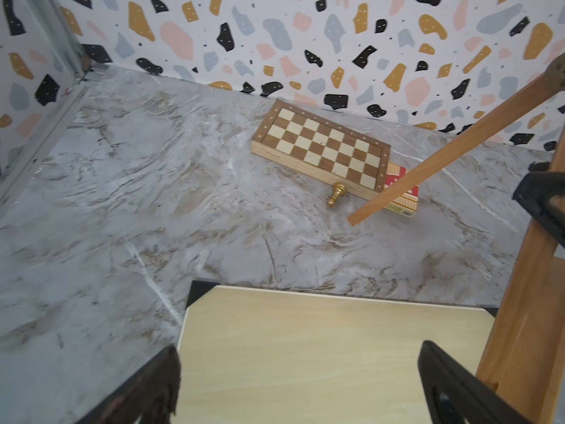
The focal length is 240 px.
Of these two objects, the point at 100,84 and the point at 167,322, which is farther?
the point at 100,84

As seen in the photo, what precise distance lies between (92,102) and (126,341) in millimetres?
380

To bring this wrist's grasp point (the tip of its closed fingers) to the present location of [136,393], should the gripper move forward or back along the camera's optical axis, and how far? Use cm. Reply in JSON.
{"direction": "back", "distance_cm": 2.2}

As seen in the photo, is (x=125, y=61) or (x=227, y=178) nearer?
(x=227, y=178)

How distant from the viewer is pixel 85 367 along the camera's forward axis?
256mm

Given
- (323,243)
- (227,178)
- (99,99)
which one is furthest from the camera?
(99,99)

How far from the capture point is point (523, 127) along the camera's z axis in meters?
0.548

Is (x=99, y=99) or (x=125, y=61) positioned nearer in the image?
(x=99, y=99)

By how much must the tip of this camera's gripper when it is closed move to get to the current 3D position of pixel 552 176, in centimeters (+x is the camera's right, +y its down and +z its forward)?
(12.5, -7.0, 1.4)

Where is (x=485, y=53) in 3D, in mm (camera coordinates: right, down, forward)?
(393, -288, 440)

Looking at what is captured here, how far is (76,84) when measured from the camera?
18.63 inches

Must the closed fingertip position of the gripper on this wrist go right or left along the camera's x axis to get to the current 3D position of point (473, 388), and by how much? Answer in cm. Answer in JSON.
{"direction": "right", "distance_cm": 4.8}

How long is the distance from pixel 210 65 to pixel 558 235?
55.9cm

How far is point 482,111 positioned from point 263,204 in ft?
1.852

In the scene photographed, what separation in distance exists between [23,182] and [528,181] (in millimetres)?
529

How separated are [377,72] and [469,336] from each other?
1.556 ft

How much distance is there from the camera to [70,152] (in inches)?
15.01

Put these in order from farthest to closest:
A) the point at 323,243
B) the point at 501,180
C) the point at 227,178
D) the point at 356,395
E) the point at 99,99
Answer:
the point at 501,180 > the point at 99,99 > the point at 227,178 > the point at 323,243 > the point at 356,395

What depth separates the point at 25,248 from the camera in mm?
307

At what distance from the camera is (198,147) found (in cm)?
41.8

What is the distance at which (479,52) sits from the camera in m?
0.440

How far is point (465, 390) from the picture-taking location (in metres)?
0.063

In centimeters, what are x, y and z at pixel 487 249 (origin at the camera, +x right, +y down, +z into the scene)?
(36.6, 6.2, 39.2)

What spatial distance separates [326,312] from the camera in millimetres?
307

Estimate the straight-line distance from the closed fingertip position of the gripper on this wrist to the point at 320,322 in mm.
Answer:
226

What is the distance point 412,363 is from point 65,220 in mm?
479

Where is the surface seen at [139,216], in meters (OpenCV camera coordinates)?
(-0.195, 0.007, 0.344)
